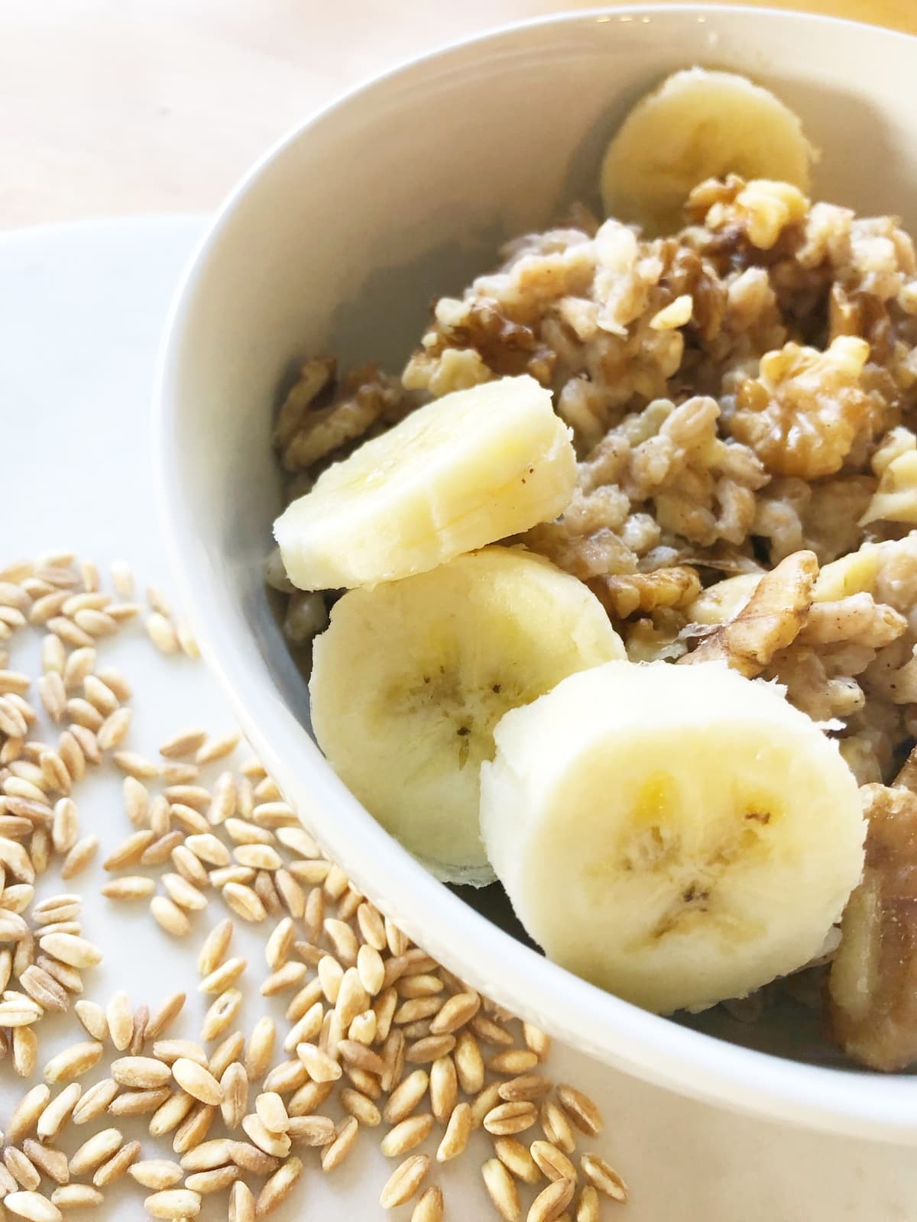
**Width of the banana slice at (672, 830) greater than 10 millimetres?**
Yes.

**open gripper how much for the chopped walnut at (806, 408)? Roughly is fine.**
16 millimetres.

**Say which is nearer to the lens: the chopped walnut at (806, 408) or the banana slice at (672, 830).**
The banana slice.

